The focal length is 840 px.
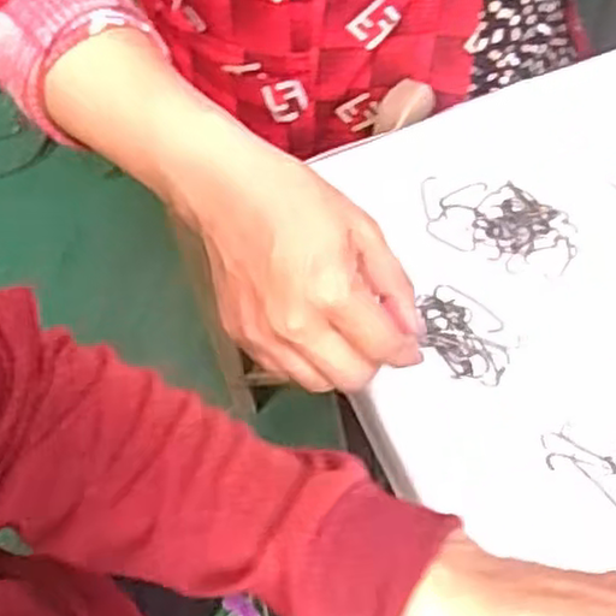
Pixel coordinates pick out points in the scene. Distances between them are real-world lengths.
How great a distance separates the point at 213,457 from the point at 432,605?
0.102 m

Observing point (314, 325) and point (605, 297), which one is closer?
point (314, 325)

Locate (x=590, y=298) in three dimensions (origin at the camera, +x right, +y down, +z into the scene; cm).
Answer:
(16.8, -0.5, 48.0)

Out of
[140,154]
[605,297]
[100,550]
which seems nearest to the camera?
[100,550]

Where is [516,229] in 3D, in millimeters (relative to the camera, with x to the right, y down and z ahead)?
(130, -49, 509)

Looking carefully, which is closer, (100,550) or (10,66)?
(100,550)

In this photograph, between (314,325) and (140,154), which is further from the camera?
(140,154)

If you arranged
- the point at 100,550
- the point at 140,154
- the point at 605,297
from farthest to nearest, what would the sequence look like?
the point at 605,297
the point at 140,154
the point at 100,550

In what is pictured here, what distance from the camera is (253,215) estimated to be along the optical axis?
35.8 centimetres

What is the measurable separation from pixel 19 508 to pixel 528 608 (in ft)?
0.673

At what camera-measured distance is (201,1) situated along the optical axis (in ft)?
1.980

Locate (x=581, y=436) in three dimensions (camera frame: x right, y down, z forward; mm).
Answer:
(149, 70, 439)

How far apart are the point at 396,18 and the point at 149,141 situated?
0.268 m

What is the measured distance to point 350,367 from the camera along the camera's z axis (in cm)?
36.9

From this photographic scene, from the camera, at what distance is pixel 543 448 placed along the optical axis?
439mm

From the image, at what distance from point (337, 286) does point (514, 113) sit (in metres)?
0.276

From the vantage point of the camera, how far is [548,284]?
0.488 meters

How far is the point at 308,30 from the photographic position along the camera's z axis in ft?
1.922

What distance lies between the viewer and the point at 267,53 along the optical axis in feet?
1.980

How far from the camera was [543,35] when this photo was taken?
680 mm

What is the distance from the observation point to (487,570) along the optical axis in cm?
28.6

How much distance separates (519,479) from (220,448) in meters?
0.182

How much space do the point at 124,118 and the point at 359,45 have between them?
0.254 m
